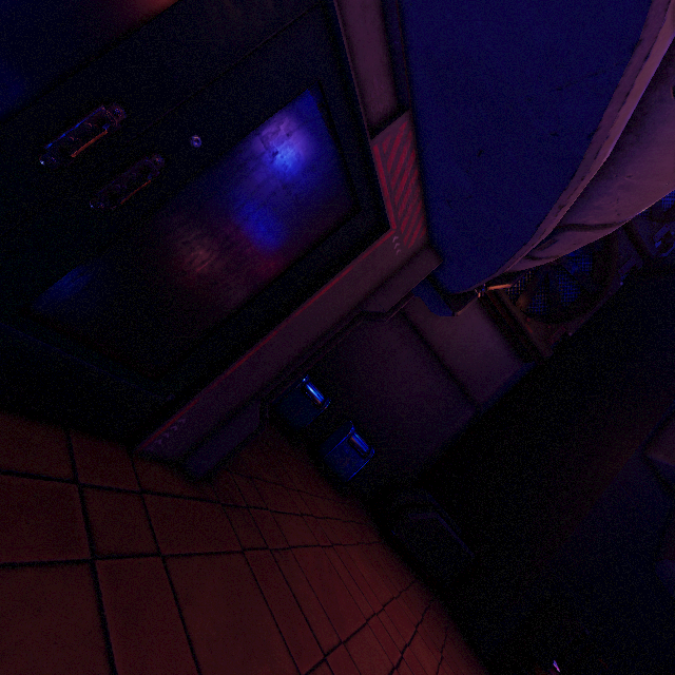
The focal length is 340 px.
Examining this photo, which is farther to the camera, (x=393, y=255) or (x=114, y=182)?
(x=393, y=255)

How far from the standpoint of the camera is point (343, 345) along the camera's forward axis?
28.5 feet

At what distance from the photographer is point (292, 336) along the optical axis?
2.75 m

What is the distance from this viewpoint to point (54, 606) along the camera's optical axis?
1.34 meters

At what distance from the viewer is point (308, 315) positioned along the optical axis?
2.72 metres

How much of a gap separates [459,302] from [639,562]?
9.13 metres

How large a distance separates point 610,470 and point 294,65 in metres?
10.1

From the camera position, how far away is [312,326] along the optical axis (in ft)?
9.28

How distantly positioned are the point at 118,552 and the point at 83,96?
211 cm

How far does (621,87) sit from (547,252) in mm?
1827

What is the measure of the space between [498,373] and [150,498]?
9.40m

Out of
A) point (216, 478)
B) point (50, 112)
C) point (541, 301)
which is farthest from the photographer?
point (541, 301)

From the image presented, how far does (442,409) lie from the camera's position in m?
9.35

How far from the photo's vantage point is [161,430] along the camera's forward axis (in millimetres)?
2486

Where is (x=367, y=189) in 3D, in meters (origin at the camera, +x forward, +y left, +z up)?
(2.44, -0.22, 1.07)

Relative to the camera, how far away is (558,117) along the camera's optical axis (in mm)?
1520

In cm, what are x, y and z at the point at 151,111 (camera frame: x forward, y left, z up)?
(147, 81, 98)

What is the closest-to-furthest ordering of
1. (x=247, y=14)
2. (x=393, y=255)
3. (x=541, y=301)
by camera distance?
1. (x=247, y=14)
2. (x=393, y=255)
3. (x=541, y=301)

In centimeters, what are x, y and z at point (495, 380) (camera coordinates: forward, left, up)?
(962, -449, -122)

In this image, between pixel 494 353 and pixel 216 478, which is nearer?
pixel 216 478

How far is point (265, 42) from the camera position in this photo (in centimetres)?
157

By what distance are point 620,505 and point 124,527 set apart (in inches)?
396
